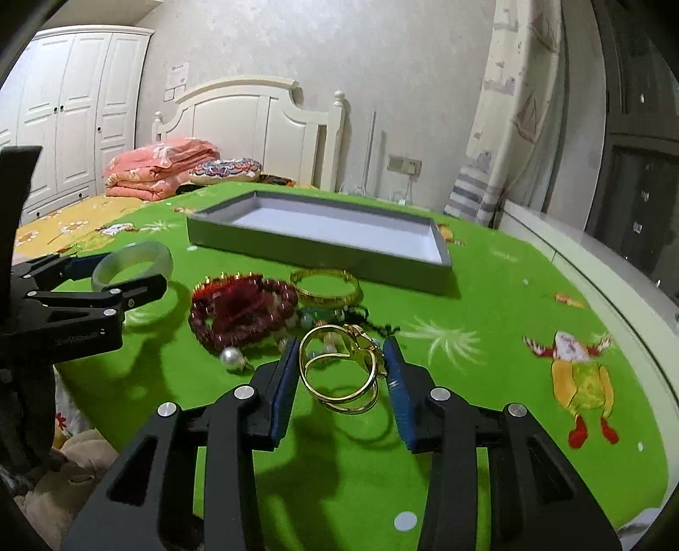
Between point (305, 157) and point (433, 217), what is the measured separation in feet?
3.366

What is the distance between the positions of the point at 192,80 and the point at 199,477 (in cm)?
213.7

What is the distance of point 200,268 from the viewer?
228 mm

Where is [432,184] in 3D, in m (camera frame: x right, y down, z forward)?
(0.468, -0.491, 1.228)

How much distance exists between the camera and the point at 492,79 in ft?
2.308

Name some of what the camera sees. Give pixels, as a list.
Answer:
- grey tray (323, 237)
- linked gold rings (340, 369)

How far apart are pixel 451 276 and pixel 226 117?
1.640m

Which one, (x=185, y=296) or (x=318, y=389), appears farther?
(x=185, y=296)

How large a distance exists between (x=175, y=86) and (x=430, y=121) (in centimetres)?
185.5

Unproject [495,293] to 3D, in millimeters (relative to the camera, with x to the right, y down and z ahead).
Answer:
(170, 14, 253)

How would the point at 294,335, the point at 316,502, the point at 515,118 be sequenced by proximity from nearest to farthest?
the point at 316,502, the point at 294,335, the point at 515,118

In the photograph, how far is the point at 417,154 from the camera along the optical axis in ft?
3.862

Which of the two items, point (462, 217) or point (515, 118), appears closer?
point (515, 118)

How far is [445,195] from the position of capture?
4.046 feet

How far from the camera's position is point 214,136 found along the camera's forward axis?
4.432ft

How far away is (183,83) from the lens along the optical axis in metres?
1.247

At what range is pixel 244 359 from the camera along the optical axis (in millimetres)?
136

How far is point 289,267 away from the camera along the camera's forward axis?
24.8 cm
